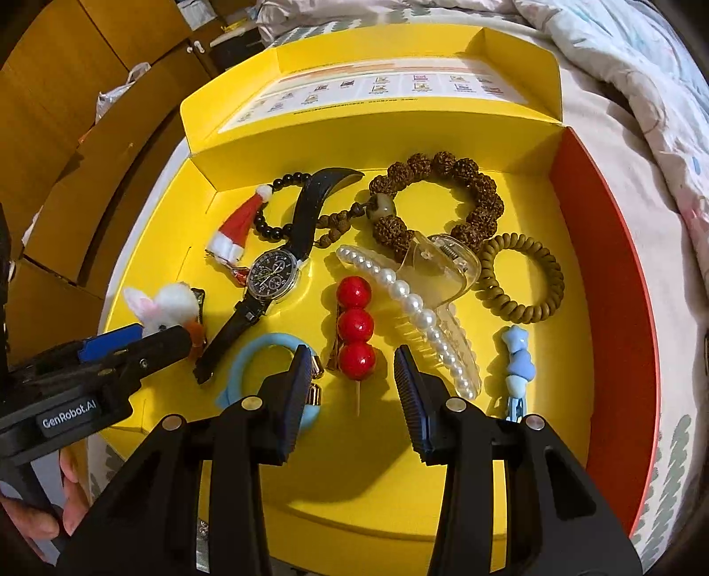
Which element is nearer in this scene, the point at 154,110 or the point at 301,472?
the point at 301,472

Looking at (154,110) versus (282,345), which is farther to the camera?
(154,110)

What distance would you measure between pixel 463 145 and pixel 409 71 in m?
0.126

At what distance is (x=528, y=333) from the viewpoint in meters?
0.125

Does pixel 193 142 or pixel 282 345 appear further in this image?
pixel 193 142

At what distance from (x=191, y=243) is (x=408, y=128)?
0.706 feet

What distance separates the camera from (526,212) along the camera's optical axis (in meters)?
0.159

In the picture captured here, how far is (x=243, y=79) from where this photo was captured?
25.5 centimetres

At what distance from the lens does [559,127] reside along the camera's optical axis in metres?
0.128

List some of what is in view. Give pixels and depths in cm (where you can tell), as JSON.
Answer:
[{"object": "yellow box", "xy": [443, 479]}, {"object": "red bead hairpin", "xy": [355, 328], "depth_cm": 13.4}]

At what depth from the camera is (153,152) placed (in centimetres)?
73.8

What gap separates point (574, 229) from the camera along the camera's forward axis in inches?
5.38

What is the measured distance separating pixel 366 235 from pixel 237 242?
93 millimetres

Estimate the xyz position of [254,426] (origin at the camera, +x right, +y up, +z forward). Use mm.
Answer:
(-28, -41, 68)

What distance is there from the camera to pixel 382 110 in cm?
16.3

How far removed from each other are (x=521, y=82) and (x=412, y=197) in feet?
0.588

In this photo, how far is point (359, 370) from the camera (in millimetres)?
125

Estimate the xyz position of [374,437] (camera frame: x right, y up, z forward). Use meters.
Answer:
(0.012, -0.077, 0.123)
